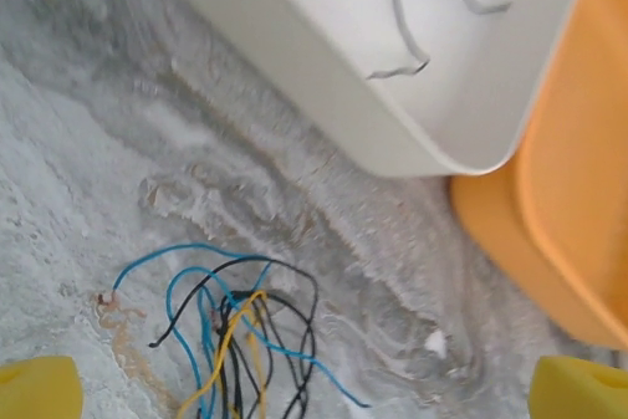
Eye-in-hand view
On which side of the shallow orange plastic tray located at [582, 218] does the gripper appear in the picture, right or left?
[1] left [2] right
1
Is the white tray located at [295, 13] to the right of the shallow orange plastic tray located at [582, 218] or to the left of it, in the image?
[1] left [2] right
1
Does the shallow orange plastic tray located at [582, 218] have to move farther from or closer to the camera to get to the white tray located at [295, 13]?
[1] farther [2] closer
2
If the robot picked up the shallow orange plastic tray located at [582, 218], which way would it have to carry it in the image to reach the white tray located at [295, 13], down or up?
[1] up [2] down
1
